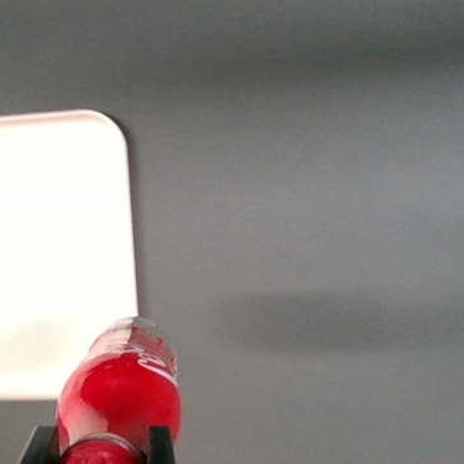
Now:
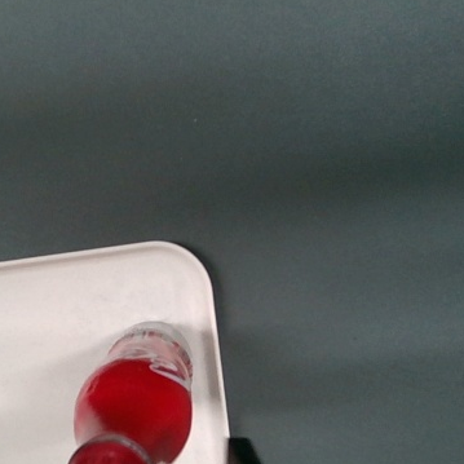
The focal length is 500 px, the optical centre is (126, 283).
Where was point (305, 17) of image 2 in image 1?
out of view
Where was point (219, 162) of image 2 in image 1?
[139, 52]
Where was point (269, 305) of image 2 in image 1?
[169, 165]
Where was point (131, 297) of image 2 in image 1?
[70, 153]
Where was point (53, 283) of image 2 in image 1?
[13, 139]
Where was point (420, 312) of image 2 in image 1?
[276, 176]
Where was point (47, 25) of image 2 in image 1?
out of view
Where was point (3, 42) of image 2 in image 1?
out of view
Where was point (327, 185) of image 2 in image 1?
[218, 75]
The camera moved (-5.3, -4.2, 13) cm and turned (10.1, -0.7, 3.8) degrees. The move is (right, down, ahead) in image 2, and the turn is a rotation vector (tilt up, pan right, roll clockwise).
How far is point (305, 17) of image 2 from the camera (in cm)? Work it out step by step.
Same point in image 1: out of view, so can't triangulate
Estimated depth ≈ 30.4 cm
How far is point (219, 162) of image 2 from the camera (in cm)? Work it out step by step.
Same point in image 1: (139, 52)
Lens distortion: small
Without the rotation = (139, 52) rotated by (-10.1, 0.7, -3.8) degrees = (133, 151)
Disparity in x = 133 − 219 = -86 px
Pixels from centre = 133 − 126 = 7 px
Depth = (focal length × move right − pixels from centre × move ahead) / disparity = (500 × (-5.3) − 7 × 13) / (-86) = (-2650 − 91) / (-86) = -2741 / (-86) = 31.9 cm
